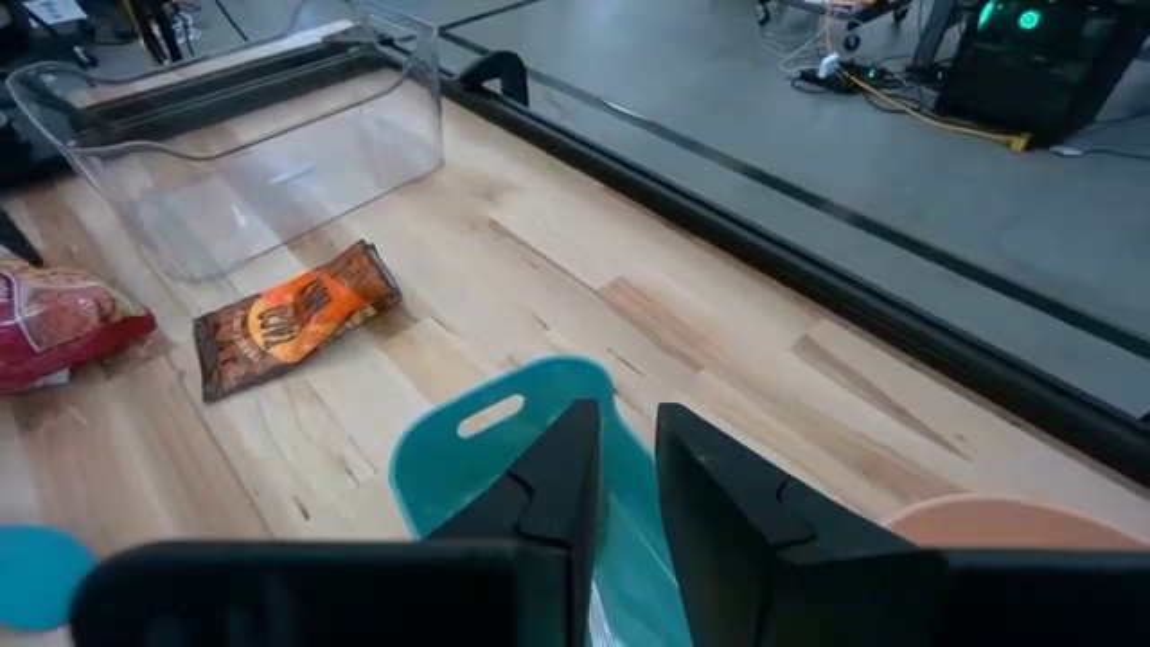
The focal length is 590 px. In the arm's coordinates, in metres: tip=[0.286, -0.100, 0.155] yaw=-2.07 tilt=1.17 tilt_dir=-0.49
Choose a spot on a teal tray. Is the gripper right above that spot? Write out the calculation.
Teal tray: pixel (450, 466)
Where the gripper would land: below the image
Gap right in the image ≈ -0.070 m
Gap up in the image ≈ 0.081 m
Image right, in the arm's axes = (cos(yaw), sin(yaw)) = (cos(-2.07), sin(-2.07)) = (-0.479, -0.878)
Image up, in the arm's axes = (-sin(yaw), cos(yaw)) = (0.878, -0.479)
Move = gap right × image right + gap up × image up = -0.070 × (-0.479, -0.878) + 0.081 × (0.878, -0.479) = (0.105, 0.023) m
Goal = tip + move = (0.286, -0.100) + (0.105, 0.023) = (0.391, -0.077) m
Distance to move = √(0.105² + 0.023²) = 0.107 m
Lined up (within 0.02 m)? 0.107 ≥ 0.02, so no
